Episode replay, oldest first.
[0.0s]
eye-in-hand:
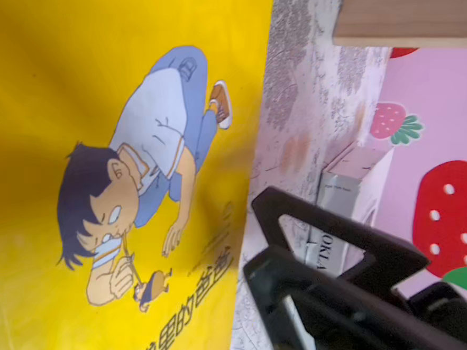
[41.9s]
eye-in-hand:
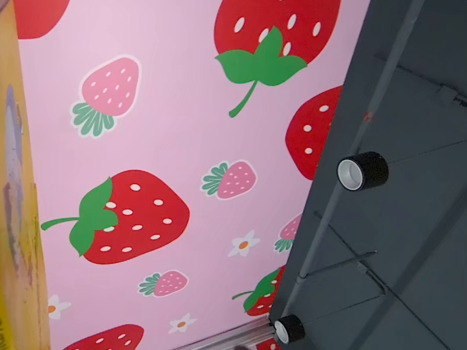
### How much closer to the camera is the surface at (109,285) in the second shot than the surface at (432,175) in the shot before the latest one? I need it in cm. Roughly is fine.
17 cm

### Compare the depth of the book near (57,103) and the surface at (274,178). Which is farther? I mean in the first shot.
the surface at (274,178)

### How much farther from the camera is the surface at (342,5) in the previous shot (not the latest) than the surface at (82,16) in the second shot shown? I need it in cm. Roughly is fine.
5 cm

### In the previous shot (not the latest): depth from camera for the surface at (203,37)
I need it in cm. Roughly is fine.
about 13 cm

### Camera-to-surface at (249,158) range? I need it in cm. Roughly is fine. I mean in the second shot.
about 56 cm

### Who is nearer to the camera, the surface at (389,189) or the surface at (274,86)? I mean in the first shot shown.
the surface at (274,86)

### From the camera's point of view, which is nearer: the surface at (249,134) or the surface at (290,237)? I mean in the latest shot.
the surface at (249,134)

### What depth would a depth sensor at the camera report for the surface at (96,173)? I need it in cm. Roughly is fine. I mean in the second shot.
about 42 cm

